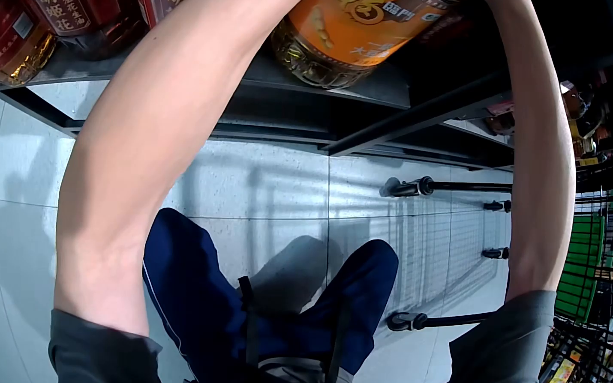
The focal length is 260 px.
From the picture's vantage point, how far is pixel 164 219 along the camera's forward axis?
43.9cm

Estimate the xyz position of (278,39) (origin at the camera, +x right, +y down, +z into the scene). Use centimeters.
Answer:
(-3.4, -19.9, 30.2)

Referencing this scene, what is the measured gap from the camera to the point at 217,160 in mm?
703

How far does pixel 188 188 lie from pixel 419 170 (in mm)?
844

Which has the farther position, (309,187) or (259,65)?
(309,187)

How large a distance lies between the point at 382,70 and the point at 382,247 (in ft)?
1.329

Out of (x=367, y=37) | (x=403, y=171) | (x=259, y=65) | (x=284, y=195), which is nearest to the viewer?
(x=367, y=37)

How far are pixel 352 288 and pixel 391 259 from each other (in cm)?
12.5

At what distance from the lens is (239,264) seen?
71.1 cm

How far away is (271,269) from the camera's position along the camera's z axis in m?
0.746

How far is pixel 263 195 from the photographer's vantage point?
2.443 ft

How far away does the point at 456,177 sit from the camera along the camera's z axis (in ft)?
3.479

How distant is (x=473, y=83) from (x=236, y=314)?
557 mm

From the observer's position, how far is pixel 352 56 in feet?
0.823

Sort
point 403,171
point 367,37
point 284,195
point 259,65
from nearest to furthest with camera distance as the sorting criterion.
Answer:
point 367,37 → point 259,65 → point 284,195 → point 403,171

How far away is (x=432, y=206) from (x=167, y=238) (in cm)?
94.6

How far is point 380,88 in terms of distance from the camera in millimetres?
389

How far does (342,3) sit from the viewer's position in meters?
0.181

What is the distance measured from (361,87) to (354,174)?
1.634 ft

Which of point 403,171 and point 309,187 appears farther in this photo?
point 403,171

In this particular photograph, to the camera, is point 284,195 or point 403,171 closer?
point 284,195

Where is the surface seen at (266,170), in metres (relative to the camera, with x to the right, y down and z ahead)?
(-0.115, -0.059, 0.749)

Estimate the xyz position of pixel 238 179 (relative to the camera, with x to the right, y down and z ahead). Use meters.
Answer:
(-0.189, -0.032, 0.721)
